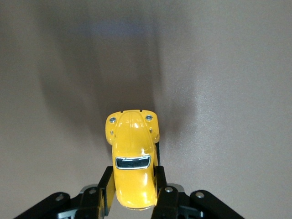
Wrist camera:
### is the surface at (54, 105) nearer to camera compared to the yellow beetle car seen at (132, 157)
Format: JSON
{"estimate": false}

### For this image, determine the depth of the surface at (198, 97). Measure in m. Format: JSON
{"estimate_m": 0.163}

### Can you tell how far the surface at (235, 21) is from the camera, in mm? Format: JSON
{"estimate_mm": 144}

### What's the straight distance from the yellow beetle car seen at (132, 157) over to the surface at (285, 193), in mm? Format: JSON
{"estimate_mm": 172}

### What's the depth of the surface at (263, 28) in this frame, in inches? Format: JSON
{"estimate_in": 5.7}

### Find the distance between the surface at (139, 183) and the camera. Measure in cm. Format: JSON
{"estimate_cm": 13.7}

